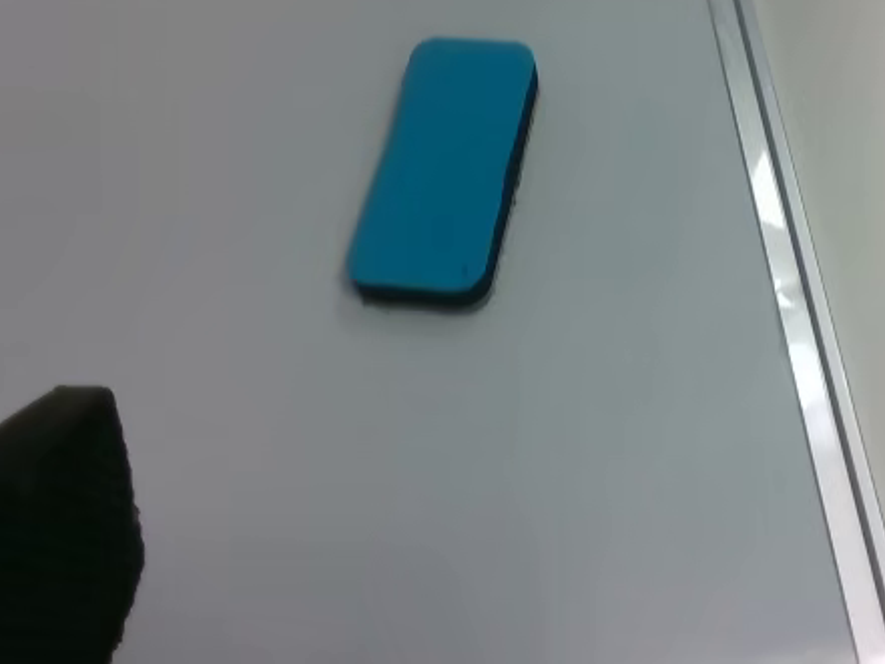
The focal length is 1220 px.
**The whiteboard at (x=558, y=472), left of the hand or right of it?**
left

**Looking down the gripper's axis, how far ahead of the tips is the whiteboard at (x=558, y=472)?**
219 mm

